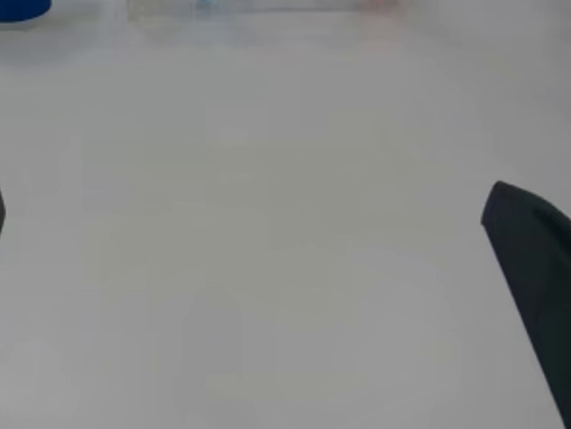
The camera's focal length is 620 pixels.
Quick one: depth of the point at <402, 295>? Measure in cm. 30.1
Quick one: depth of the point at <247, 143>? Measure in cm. 38.4
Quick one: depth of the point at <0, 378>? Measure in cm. 24.4
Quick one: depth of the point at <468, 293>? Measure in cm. 30.6
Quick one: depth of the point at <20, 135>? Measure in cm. 37.1
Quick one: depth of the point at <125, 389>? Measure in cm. 24.7
